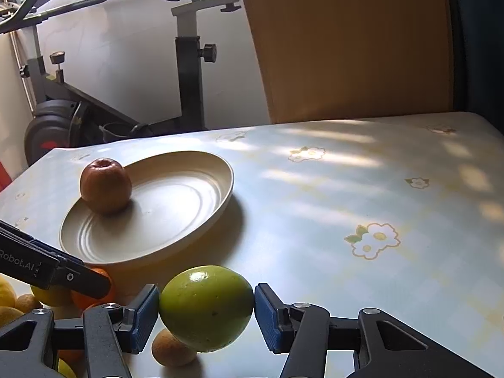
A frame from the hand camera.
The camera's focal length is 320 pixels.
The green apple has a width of 0.038 m.
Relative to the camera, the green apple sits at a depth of 0.126 m.
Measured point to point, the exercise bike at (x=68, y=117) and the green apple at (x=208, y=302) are 1.063 m apart.
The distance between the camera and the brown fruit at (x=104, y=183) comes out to 0.335 m.
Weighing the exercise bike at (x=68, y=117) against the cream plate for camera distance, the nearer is the cream plate.
